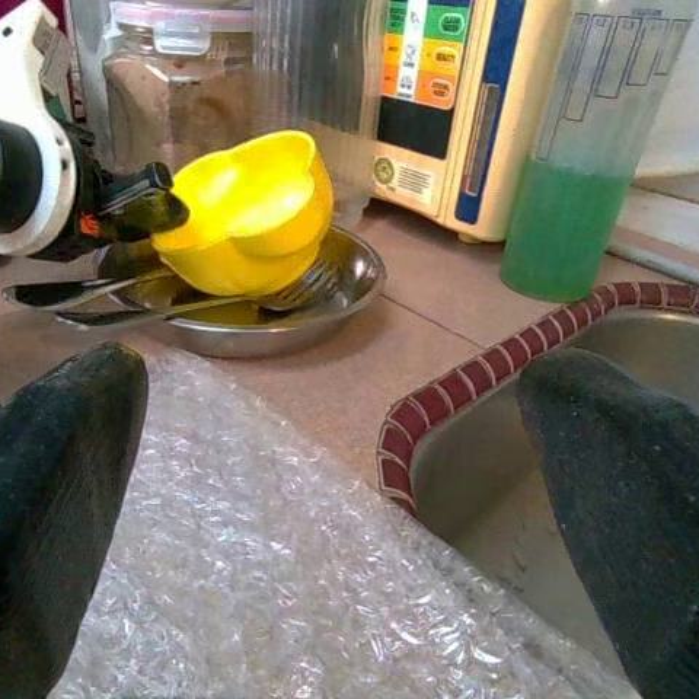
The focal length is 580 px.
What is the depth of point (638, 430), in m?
0.070
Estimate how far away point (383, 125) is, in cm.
42.2
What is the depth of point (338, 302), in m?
0.325
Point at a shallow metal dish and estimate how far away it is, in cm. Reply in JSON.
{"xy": [238, 331], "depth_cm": 27.1}
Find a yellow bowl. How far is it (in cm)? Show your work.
Location: (257, 197)
Opposite edges: (156, 251), (332, 193)
Size in pixels = sqrt((332 - 156)^2 + (251 - 193)^2) = 185 px
Physical size: about 9.2 cm
Distance from the camera = focal length * physical size / size in pixels = 580 * 9.2 / 185 = 28.8 cm
